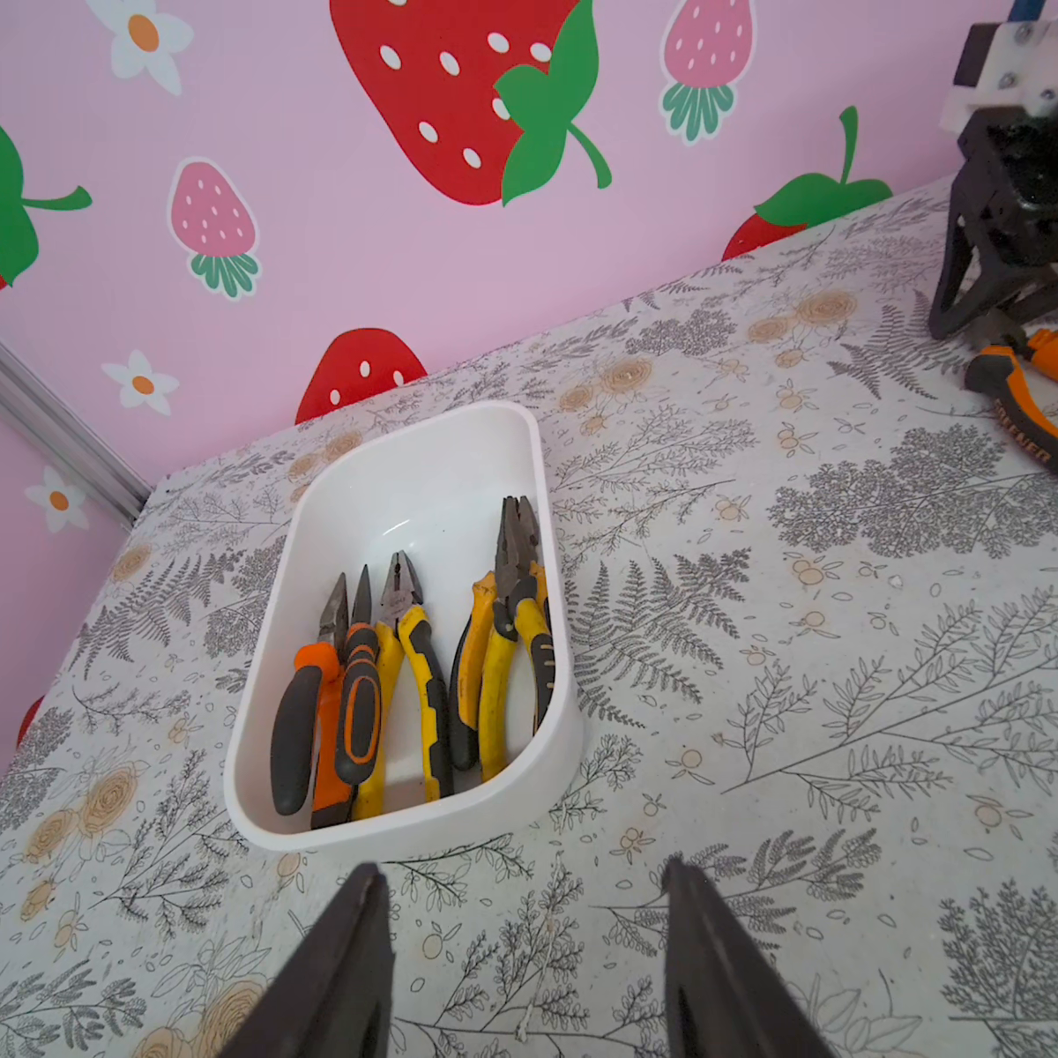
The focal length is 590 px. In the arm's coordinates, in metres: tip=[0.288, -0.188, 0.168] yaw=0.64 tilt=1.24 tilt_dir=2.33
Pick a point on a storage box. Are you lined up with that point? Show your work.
Storage box: pixel (423, 478)
Spot straight below the gripper: (686, 1019)
Gap right in the image ≈ -0.125 m
Gap up in the image ≈ 0.274 m
Image right, in the arm's axes = (cos(yaw), sin(yaw)) = (cos(0.64), sin(0.64)) = (0.802, 0.597)
Image up, in the arm's axes = (-sin(yaw), cos(yaw)) = (-0.597, 0.802)
Move = gap right · image right + gap up · image up = -0.125 · (0.802, 0.597) + 0.274 · (-0.597, 0.802) = (-0.264, 0.145) m
Goal = tip + move = (0.288, -0.188) + (-0.264, 0.145) = (0.024, -0.043) m
Distance to move = √((-0.264)² + 0.145²) = 0.301 m
Lined up (within 0.02 m)? 0.301 ≥ 0.02, so no
